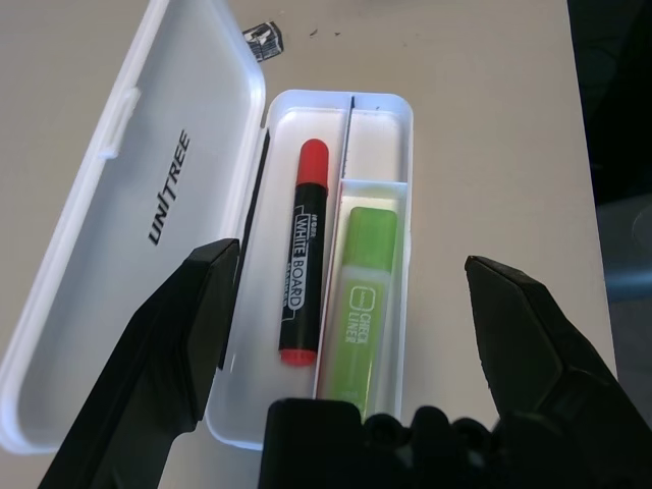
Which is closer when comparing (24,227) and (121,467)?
(121,467)

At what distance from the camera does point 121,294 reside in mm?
143

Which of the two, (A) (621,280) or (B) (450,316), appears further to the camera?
(A) (621,280)

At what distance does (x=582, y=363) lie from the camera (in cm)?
7.7

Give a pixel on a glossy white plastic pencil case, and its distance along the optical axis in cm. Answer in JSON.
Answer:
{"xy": [154, 173], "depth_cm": 16.3}

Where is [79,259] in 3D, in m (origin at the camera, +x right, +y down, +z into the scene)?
(-0.077, 0.004, 0.126)

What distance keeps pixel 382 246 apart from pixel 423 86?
11.7 centimetres

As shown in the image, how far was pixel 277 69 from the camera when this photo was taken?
27.6 centimetres

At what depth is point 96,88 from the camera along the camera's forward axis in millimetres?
284

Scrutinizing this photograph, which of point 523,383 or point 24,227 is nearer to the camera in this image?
point 523,383

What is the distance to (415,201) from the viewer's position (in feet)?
0.728

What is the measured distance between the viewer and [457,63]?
257mm

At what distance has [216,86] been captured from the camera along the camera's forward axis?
0.205 meters

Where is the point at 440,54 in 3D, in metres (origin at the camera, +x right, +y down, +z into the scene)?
(0.075, -0.125, 0.262)

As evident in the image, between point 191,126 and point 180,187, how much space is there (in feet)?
0.100

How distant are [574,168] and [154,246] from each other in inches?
8.45

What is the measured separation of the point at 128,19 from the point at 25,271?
0.207 meters

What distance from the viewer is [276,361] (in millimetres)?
193
